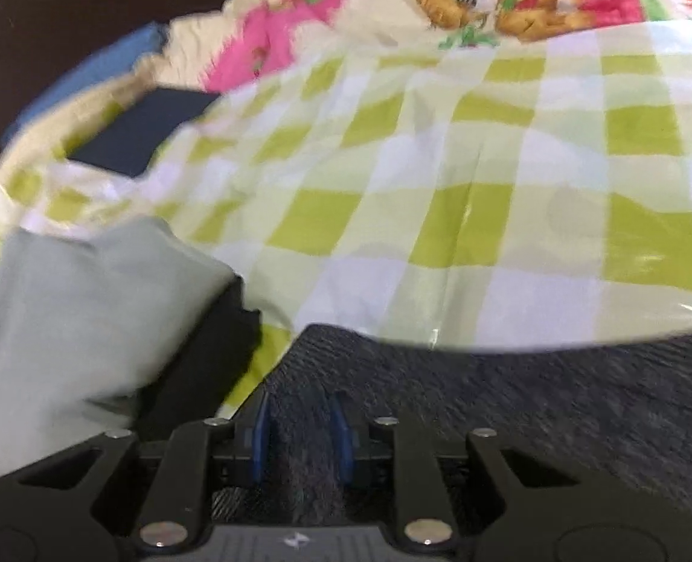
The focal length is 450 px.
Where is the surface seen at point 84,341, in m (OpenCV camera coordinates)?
(-0.151, 0.035, 0.230)

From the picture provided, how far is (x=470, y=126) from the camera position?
0.28m

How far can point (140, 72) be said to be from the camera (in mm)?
671

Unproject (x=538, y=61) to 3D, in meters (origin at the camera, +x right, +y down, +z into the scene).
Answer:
(0.179, -0.198, 0.350)

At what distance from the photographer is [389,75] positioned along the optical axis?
0.38 meters

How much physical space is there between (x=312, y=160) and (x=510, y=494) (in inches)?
12.87

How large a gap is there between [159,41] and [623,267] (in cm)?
84.9

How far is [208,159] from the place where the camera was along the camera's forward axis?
1.506 feet

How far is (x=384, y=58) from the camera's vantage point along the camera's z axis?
1.368ft

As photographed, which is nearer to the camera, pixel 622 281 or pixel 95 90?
pixel 622 281

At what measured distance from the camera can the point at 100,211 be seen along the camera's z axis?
490 mm

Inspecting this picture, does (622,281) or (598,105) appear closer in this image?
(622,281)

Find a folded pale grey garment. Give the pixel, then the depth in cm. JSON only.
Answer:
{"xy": [72, 325], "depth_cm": 23.9}

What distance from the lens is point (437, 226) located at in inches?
9.83

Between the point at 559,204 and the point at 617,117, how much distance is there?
11.4 centimetres

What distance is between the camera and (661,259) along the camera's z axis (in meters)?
0.17

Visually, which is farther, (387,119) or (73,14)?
(73,14)

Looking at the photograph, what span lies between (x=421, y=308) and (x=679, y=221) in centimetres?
14.5

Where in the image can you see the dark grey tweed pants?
(573,403)
